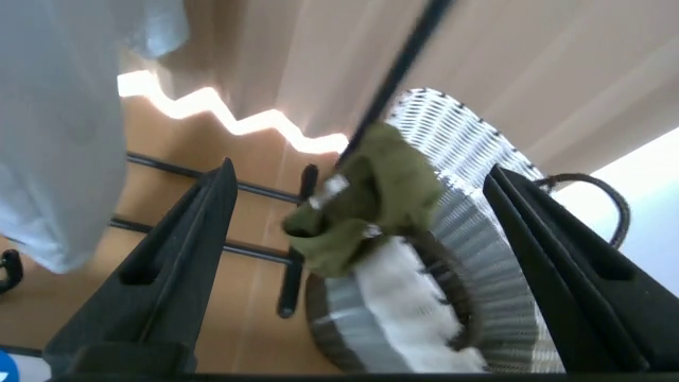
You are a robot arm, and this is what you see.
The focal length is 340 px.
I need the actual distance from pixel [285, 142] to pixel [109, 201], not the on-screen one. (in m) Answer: Around 0.468 m.
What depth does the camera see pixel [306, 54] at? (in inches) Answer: Looks like 28.1 in.
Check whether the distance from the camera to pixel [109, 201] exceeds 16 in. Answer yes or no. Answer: yes
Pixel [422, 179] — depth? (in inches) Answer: It's roughly 13.8 in from the lens.
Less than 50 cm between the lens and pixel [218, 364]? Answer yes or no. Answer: no
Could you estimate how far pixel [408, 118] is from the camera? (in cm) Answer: Approximately 58.9 cm.
